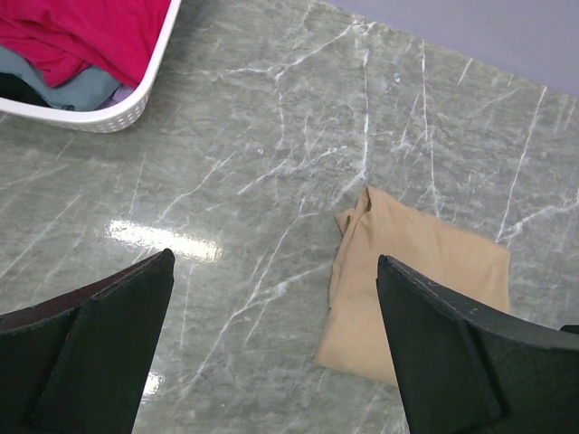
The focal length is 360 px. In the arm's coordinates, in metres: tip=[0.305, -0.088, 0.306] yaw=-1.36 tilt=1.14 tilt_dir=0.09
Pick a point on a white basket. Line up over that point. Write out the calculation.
White basket: at (111, 119)
Spot straight below the gripper: (222, 290)
Gap right in the image ≈ -0.132 m
Gap up in the image ≈ 0.176 m
Image right, in the arm's axes = (cos(yaw), sin(yaw)) = (cos(-1.36), sin(-1.36)) = (0.209, -0.978)
Image up, in the arm's axes = (-sin(yaw), cos(yaw)) = (0.978, 0.209)
Move = gap right × image right + gap up × image up = -0.132 × (0.209, -0.978) + 0.176 × (0.978, 0.209) = (0.145, 0.166) m
Target = tip + move = (0.305, -0.088) + (0.145, 0.166) = (0.450, 0.078) m
Length of the move = √(0.145² + 0.166²) = 0.220 m
Already lined up (within 0.02 m)? 0.220 ≥ 0.02, so no
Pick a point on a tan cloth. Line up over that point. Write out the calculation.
Tan cloth: at (457, 258)
Spot straight below the gripper: (222, 290)
Gap right in the image ≈ 0.308 m
Gap up in the image ≈ 0.047 m
Image right, in the arm's axes = (cos(yaw), sin(yaw)) = (cos(-1.36), sin(-1.36)) = (0.209, -0.978)
Image up, in the arm's axes = (-sin(yaw), cos(yaw)) = (0.978, 0.209)
Move = gap right × image right + gap up × image up = 0.308 × (0.209, -0.978) + 0.047 × (0.978, 0.209) = (0.110, -0.291) m
Target = tip + move = (0.305, -0.088) + (0.110, -0.291) = (0.415, -0.379) m
Length of the move = √(0.110² + (-0.291)²) = 0.311 m
Already lined up (within 0.02 m)? 0.311 ≥ 0.02, so no
